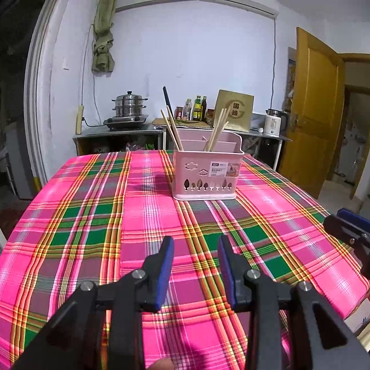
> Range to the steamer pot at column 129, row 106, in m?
1.277 meters
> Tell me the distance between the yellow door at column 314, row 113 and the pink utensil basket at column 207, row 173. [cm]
171.1 centimeters
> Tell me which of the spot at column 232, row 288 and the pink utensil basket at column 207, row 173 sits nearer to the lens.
the spot at column 232, row 288
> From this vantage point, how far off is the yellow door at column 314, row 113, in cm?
129.7 centimeters
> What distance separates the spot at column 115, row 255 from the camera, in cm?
23.0 centimeters
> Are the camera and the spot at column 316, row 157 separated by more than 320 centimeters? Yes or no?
no
